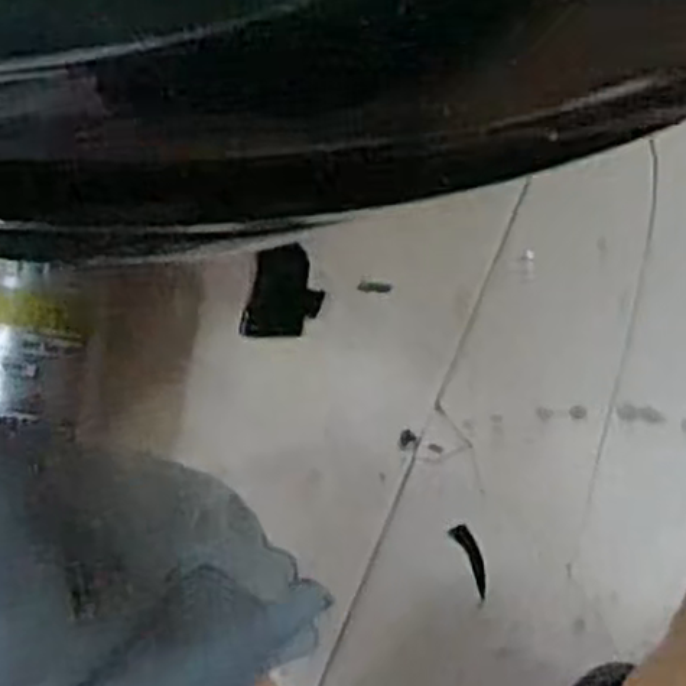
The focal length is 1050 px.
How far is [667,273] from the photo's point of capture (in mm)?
802

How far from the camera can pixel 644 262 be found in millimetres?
800

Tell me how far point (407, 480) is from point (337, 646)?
0.432ft

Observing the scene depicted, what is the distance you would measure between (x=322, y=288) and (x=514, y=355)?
0.154 metres

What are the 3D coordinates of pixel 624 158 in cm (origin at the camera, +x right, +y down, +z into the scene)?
(21.5, -14.1, 79.3)

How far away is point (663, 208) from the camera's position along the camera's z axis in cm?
80.0

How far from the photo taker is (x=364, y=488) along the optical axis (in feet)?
2.554

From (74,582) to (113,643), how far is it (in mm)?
34

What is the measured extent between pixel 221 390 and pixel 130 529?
26.0cm

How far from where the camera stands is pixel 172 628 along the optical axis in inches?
19.44

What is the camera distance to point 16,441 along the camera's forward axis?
0.509m

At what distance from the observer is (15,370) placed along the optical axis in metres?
0.687

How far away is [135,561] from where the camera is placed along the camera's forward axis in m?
0.510

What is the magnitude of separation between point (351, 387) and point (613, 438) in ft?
0.677

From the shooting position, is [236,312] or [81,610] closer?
[81,610]

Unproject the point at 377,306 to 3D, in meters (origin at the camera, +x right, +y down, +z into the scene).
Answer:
(0.026, -0.027, 0.786)

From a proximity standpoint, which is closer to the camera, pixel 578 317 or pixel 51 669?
pixel 51 669

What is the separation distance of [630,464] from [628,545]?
6.2 cm

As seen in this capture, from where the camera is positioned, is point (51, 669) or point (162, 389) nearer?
point (51, 669)

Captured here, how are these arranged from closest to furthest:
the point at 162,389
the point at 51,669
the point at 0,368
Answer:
1. the point at 51,669
2. the point at 0,368
3. the point at 162,389

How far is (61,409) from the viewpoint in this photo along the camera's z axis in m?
0.702

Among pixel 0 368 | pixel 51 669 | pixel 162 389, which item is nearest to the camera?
pixel 51 669

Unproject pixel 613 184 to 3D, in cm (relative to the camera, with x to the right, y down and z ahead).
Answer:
(20.5, -12.1, 78.9)
